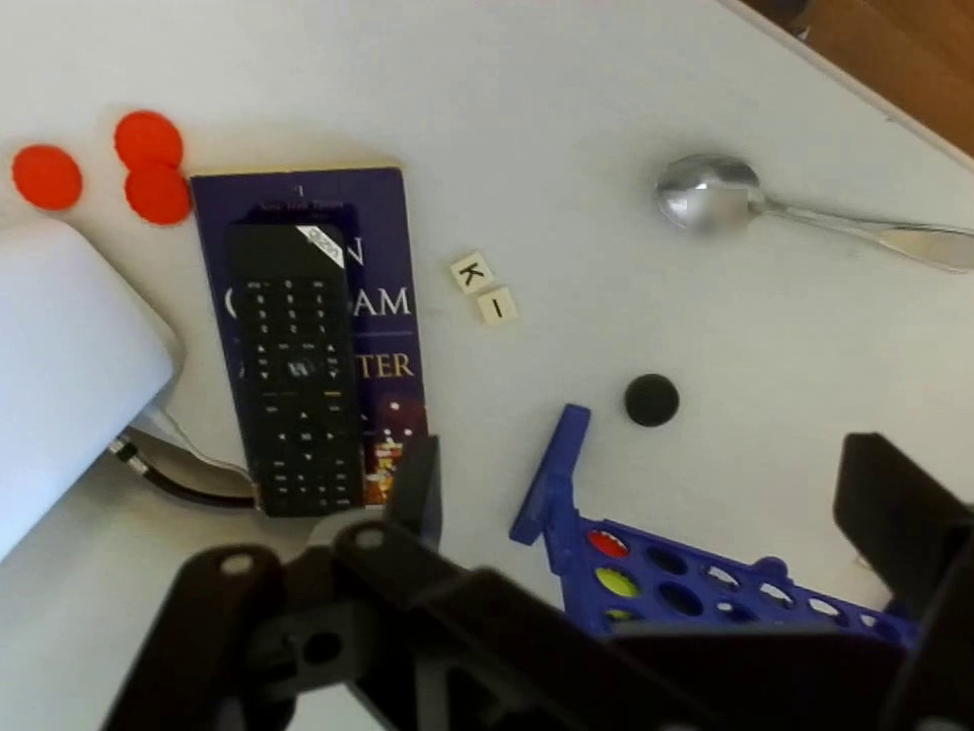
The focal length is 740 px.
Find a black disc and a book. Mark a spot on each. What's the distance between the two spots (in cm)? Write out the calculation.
Black disc: pixel (651, 399), depth ≈ 43.8 cm
Book: pixel (385, 306), depth ≈ 38.8 cm
Offset in the image plane ≈ 15.8 cm
Depth offset = 43.8 − 38.8 = 5.0 cm
Distance = √(offset in the image plane² + depth offset²) = √(15.8² + 5.0²) = 16.6 cm
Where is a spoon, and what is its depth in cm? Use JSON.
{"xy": [823, 218], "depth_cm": 39.8}
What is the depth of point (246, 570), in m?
0.105
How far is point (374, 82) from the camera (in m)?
0.372
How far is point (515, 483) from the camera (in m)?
0.464
